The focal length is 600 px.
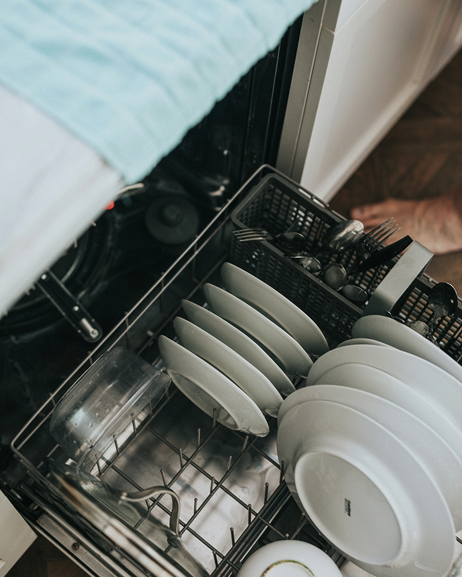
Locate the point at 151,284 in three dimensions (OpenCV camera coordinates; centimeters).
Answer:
(-16, -1, 118)

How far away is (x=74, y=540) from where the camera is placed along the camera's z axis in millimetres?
862

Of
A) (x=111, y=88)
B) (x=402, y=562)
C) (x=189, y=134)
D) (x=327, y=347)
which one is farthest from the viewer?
(x=189, y=134)

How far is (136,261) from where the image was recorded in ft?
3.90

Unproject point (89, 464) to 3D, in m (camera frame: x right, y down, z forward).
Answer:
(-0.19, 0.23, 0.79)

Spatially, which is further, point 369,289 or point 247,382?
point 369,289

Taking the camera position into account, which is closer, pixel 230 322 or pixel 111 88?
pixel 111 88

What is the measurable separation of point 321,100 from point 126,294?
52 centimetres

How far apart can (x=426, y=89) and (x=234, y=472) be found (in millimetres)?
1187

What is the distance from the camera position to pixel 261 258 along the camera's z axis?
901 millimetres

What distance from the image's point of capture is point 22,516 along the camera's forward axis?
85 cm

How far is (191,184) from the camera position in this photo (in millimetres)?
1220

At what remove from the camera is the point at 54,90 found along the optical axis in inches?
19.6

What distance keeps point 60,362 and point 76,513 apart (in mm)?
390

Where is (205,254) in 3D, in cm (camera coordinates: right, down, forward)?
(-4, -6, 106)

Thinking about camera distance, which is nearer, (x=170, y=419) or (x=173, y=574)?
(x=173, y=574)

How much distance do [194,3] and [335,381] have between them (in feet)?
1.48

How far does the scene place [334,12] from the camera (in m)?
0.78

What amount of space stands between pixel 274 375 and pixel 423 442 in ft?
0.69

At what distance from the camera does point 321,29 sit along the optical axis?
80 cm

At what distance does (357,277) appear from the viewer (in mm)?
918

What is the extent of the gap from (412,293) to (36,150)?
0.64 metres

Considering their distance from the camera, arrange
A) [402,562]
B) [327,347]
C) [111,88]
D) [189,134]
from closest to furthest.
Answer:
[111,88] < [402,562] < [327,347] < [189,134]
